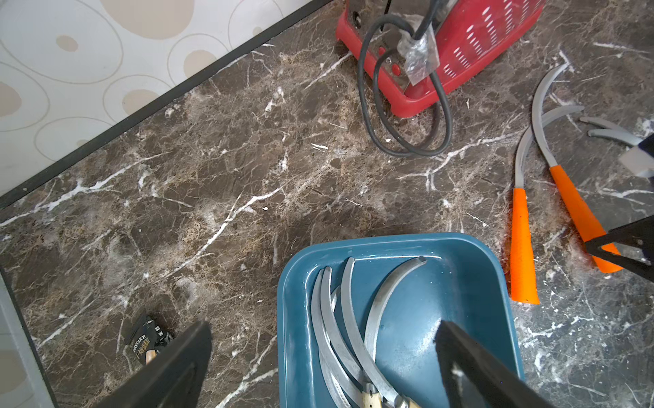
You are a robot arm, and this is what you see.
[request] Is the dark teal tray at (455, 289) sitting left or right of the fingertips?
A) right B) left
[reply] A) right
[request] How far past the fingertips, in the pointing direction, is the dark teal tray at (455, 289)?
A) 89 millimetres B) 162 millimetres
[reply] B) 162 millimetres
